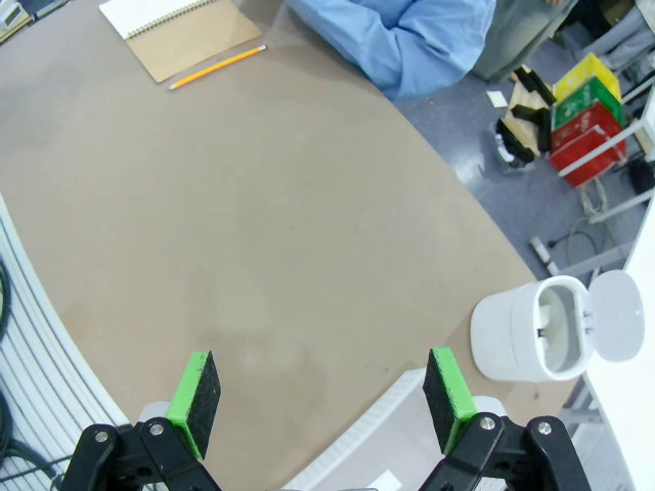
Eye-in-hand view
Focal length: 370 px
**Depth estimate for the spot at pixel <340, 162>, please.**
About 20.9 inches

**Give the 3D distance separating the spot at pixel <46, 373> and the spot at pixel <586, 76>.**
About 117.3 inches

**For the log: distance between the spot at pixel <364, 204> and the spot at pixel <596, 67>?**
About 101.1 inches

**Estimate the distance between the camera and the spot at pixel <173, 304>.**
About 16.8 inches

**what depth is the spot at pixel <430, 185> at**
About 22.0 inches

